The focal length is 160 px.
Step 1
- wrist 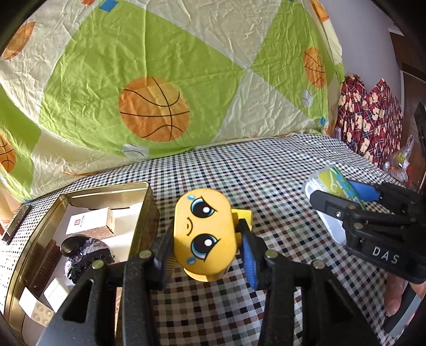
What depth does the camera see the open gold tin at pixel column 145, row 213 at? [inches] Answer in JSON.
{"answer_in": 6.9}
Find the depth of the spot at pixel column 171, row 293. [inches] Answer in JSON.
{"answer_in": 5.2}
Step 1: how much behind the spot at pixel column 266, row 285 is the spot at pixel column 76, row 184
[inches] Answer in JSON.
{"answer_in": 10.7}
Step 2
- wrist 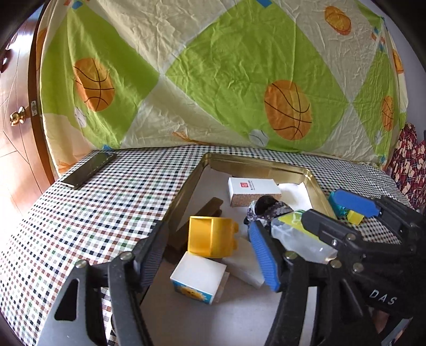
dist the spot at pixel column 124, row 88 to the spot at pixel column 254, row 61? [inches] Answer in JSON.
{"answer_in": 12.5}
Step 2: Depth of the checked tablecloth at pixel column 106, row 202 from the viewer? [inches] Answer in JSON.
{"answer_in": 9.3}
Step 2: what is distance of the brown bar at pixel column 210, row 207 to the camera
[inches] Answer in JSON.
{"answer_in": 7.9}
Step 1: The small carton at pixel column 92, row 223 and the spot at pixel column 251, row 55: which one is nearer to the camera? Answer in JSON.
{"answer": "small carton at pixel column 92, row 223"}
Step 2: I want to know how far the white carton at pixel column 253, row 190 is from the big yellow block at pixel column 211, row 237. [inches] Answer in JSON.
{"answer_in": 5.0}
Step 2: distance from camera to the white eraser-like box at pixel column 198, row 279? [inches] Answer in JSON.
{"answer_in": 4.4}
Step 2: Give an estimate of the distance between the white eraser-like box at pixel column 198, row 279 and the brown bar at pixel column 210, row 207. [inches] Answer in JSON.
{"answer_in": 3.9}
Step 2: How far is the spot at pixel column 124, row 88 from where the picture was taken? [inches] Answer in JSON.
{"answer_in": 12.4}
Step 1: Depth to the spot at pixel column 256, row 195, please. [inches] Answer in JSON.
{"answer_in": 10.2}
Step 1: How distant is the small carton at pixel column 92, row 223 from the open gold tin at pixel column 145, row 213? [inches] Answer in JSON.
{"answer_in": 3.5}
